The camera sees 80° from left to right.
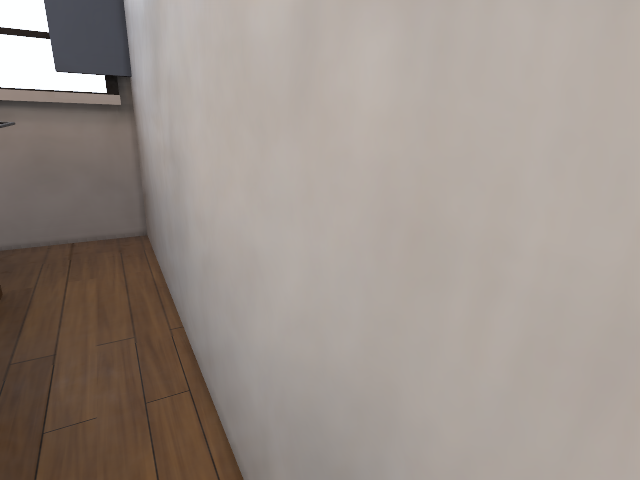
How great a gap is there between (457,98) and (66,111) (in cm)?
246.4

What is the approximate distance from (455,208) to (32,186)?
254.4 cm

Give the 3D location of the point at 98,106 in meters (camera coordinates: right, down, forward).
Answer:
(-1.254, -0.756, 2.166)

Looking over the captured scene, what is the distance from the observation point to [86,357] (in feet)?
4.16

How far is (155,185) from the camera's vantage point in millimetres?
1728

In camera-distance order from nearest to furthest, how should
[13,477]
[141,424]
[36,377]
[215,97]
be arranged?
[215,97] < [13,477] < [141,424] < [36,377]

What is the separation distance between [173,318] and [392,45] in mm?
1472

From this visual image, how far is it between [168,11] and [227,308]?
772 mm

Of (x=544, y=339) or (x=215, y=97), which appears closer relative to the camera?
(x=544, y=339)

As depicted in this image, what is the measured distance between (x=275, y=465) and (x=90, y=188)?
2179 mm

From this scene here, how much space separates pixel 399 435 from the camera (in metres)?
0.32

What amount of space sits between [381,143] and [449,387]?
0.607 ft

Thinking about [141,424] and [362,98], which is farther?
[141,424]

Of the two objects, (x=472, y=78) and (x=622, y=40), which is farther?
(x=472, y=78)

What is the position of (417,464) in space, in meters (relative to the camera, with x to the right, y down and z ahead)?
(0.078, 0.180, 0.306)

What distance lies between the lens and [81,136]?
7.115 ft

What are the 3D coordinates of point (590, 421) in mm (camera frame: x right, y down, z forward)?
(131, 88, 185)

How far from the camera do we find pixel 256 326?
64.2 centimetres

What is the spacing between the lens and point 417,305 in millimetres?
283

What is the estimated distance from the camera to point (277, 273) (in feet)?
1.73

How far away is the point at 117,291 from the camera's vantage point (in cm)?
172.5

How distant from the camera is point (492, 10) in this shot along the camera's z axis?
0.20m

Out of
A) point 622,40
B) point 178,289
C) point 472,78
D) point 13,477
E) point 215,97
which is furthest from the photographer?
point 178,289
